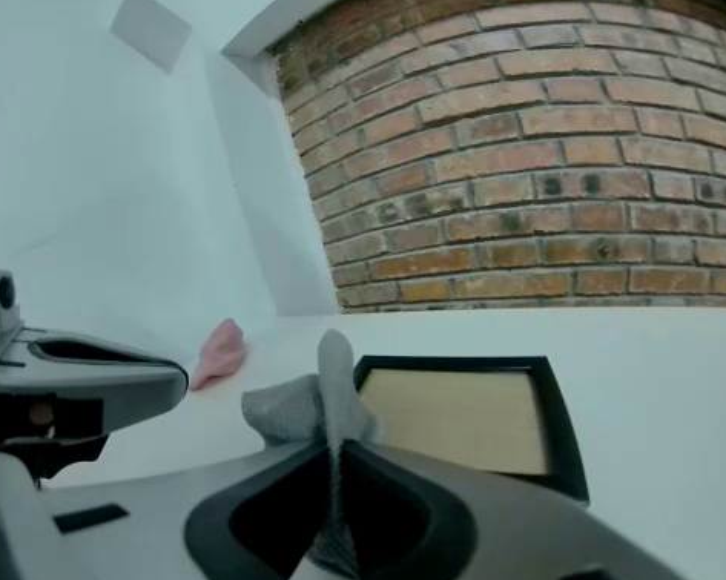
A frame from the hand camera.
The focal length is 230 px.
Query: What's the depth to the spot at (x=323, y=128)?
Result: ~0.499 m.
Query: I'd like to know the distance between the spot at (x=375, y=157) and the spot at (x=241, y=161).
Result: ~0.277 m.
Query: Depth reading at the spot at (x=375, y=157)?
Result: ~0.478 m.
